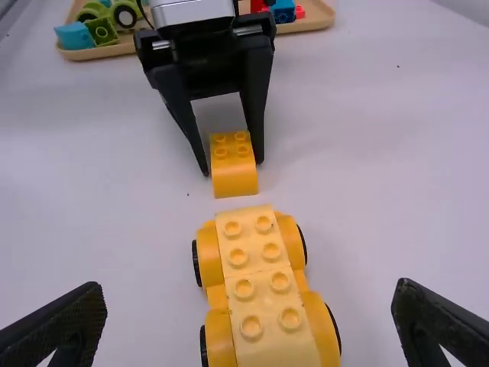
**The block at (233, 164) closer than 20 cm to the fingertips?
(A) Yes
(B) No**
(A)

